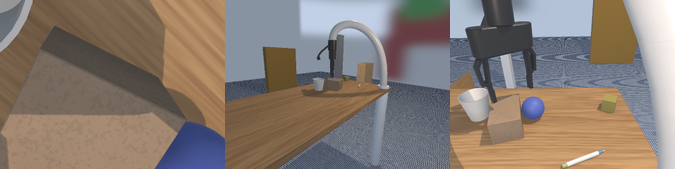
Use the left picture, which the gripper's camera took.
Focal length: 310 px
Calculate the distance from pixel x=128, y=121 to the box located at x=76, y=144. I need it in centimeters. 2.9 centimeters
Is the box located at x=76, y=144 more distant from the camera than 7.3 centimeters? Yes
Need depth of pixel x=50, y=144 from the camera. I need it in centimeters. 15.9 centimeters
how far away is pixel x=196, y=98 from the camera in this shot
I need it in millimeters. 232 millimeters
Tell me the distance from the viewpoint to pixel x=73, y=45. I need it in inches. 7.1 inches
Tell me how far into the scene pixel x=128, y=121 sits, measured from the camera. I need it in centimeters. 15.8 centimeters
